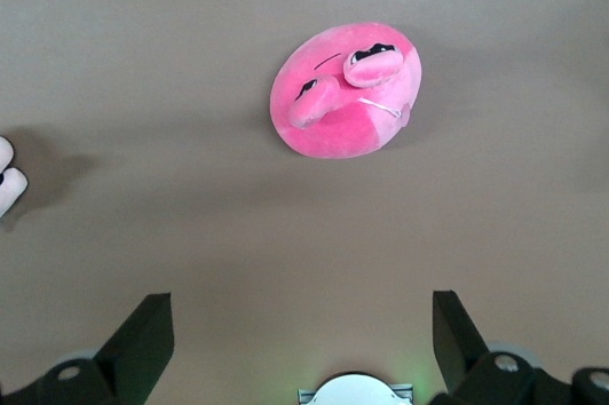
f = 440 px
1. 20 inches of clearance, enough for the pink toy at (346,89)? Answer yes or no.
Yes
